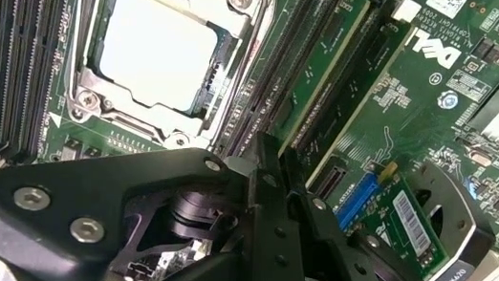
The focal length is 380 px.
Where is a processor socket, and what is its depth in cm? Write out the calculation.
Pixel: (172, 25)
Endpoints: (72, 37), (256, 55)
Span in pixels = sqrt((256 - 72)^2 + (55 - 37)^2) = 185 px
Physical span: about 7.9 cm
Depth = focal length * physical span / span in pixels = 380 * 7.9 / 185 = 16.2 cm
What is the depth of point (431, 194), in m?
0.144
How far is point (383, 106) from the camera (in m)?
0.168
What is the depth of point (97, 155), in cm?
19.5
